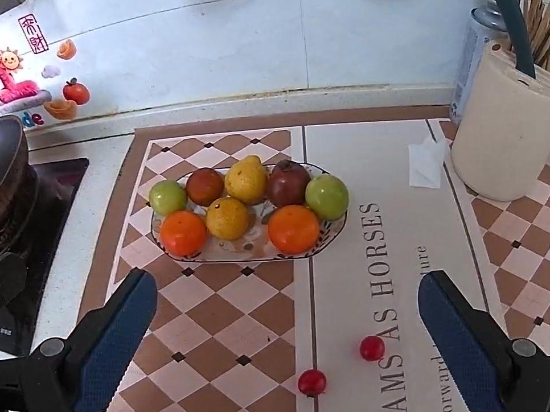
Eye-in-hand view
Prompt: Would the gripper, opening to 0.09 m, be wide enough for the orange at x=293, y=227? (yes/no)
Response: Yes

Prompt: The dark red apple at x=287, y=184 needs to end up where the orange at x=293, y=227 is; how far left/right, up/down and forward/back should it go by the camera's axes? A rough figure will do.
Response: Right 0.01 m, down 0.05 m, back 0.03 m

